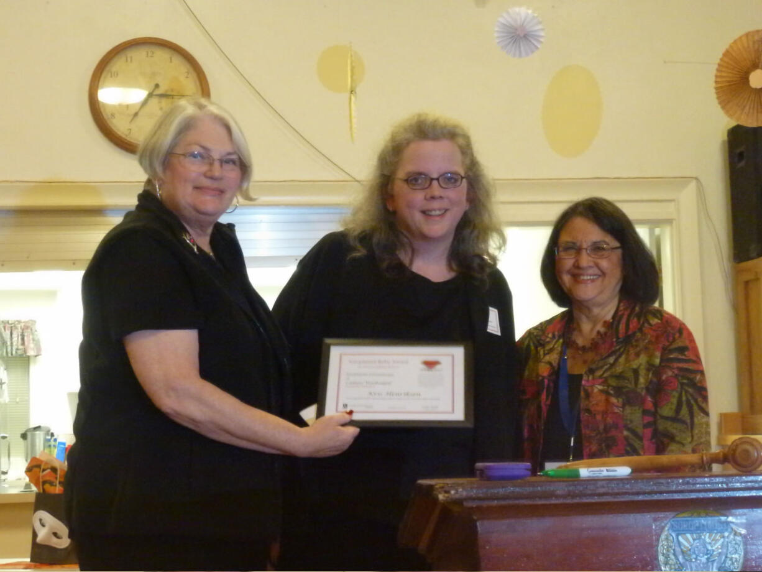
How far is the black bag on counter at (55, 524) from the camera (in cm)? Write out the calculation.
Edge pixels: (53, 493), (53, 564)
Actual size ≈ 22.2 cm
Apparent size = 564 - 493 = 71 px
Focal length ≈ 920 px
Distance from the camera = focal length * actual size / apparent size = 920 * 22.2 / 71 = 287.7 cm
